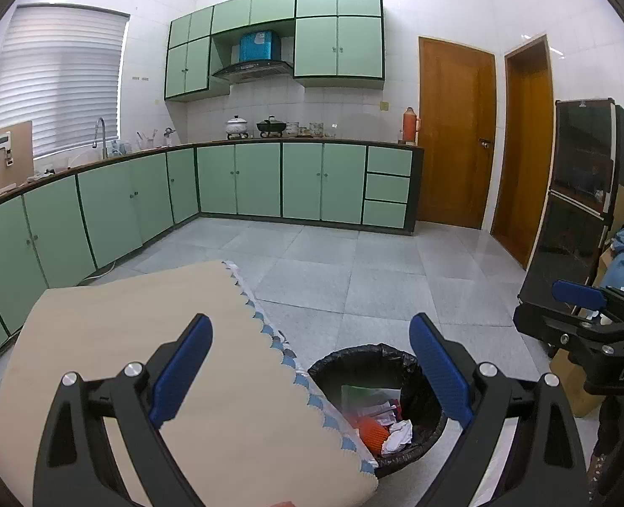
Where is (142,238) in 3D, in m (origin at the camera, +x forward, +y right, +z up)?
(1.765, -1.371, 0.118)

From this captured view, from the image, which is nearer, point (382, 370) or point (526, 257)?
point (382, 370)

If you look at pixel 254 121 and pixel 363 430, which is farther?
pixel 254 121

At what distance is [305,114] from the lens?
2.43 m

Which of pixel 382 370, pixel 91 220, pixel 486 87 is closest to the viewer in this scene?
pixel 382 370

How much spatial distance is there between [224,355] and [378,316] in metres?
1.00

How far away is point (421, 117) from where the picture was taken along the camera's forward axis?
2.20 m

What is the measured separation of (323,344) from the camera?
1.04 metres

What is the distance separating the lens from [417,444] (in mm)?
410

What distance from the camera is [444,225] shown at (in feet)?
8.27

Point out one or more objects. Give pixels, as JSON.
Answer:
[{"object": "dark glass cabinet", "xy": [575, 207]}]

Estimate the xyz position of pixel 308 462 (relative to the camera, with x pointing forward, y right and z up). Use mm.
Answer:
(203, -4, -216)

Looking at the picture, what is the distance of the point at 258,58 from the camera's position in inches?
78.22

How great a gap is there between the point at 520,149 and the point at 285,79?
102.43 inches

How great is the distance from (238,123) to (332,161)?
1.09 meters

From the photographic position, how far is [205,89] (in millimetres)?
2114

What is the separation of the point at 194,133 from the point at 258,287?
2438 millimetres

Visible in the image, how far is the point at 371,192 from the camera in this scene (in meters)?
2.10
